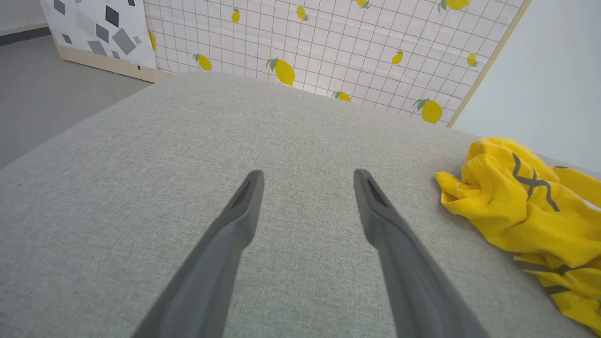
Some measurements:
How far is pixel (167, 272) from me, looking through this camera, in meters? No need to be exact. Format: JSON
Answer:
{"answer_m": 0.15}
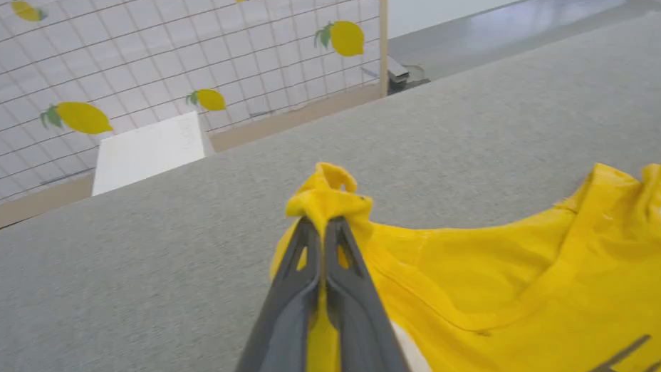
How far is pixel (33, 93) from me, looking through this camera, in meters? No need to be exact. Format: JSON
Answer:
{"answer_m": 0.63}
